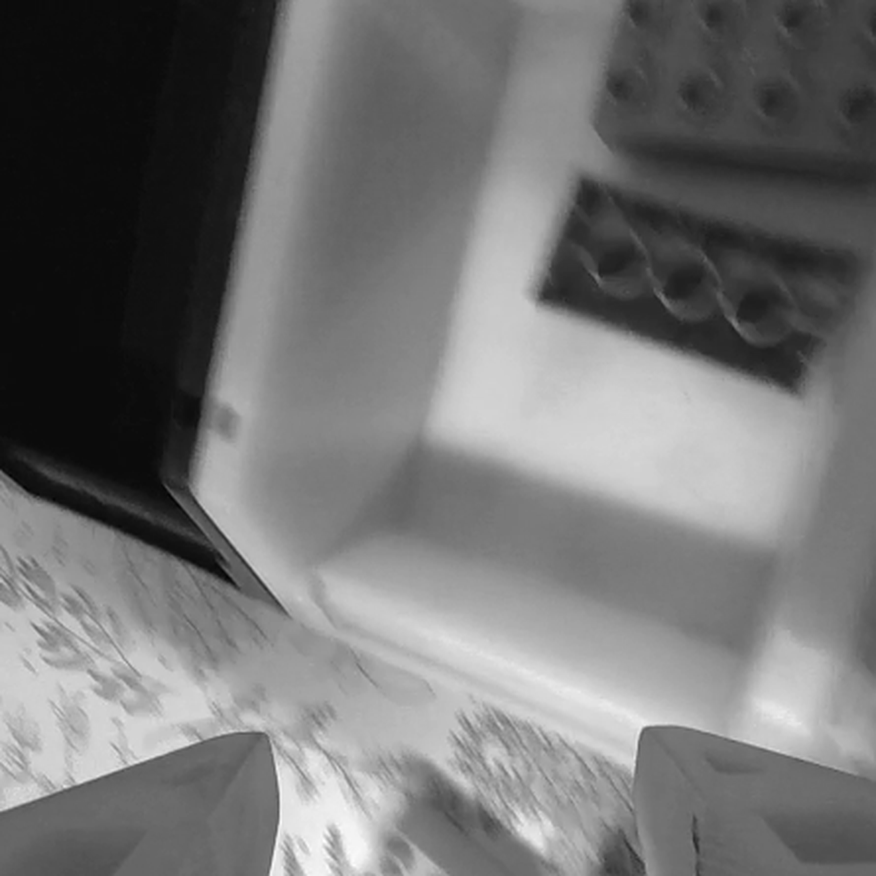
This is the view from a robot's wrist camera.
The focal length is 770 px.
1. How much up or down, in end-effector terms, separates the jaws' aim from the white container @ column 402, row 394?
In the gripper's frame, the white container @ column 402, row 394's up/down displacement from the approach line is 4 mm up.
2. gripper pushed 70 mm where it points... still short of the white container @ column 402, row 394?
yep
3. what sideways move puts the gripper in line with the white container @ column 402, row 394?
The lateral move that lines the hand up with the white container @ column 402, row 394 is 12 mm to the left.
